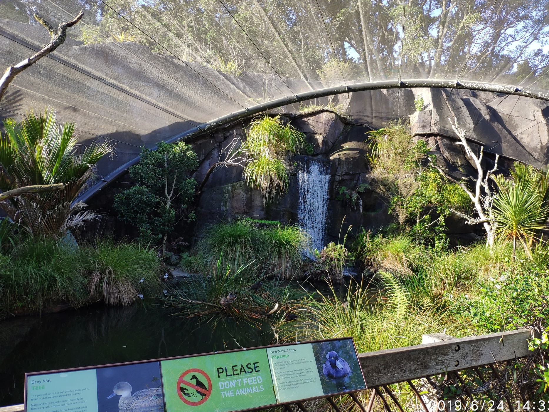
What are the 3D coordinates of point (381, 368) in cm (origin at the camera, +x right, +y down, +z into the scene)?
(37, 57, 136)

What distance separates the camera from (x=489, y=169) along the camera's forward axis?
1058 centimetres

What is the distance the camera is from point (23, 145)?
5.01m

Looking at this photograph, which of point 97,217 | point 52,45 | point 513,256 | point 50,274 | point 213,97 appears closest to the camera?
point 52,45

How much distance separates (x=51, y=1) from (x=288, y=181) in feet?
16.8

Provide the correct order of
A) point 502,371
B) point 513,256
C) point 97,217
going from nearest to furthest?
point 502,371 < point 513,256 < point 97,217

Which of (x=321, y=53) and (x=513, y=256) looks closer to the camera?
(x=513, y=256)

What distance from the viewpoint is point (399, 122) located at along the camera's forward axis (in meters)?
10.4

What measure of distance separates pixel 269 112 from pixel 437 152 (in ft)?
14.7

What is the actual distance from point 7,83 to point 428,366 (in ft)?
11.4

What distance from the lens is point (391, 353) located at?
1376mm

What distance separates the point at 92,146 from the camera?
7.17m

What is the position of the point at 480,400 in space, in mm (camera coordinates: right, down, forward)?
(950, 896, 1797)

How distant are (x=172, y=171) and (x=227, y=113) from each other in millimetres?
2108

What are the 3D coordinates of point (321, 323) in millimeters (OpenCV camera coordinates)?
(416, 1049, 3457)

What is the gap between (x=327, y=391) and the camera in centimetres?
120

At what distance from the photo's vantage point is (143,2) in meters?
5.81

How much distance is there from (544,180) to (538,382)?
6.43 metres

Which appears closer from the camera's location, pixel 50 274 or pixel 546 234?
pixel 50 274

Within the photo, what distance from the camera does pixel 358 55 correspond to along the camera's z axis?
24.5 ft

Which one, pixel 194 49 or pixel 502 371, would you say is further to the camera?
pixel 194 49

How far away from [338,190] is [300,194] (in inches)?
39.1

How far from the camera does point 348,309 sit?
2.93 m
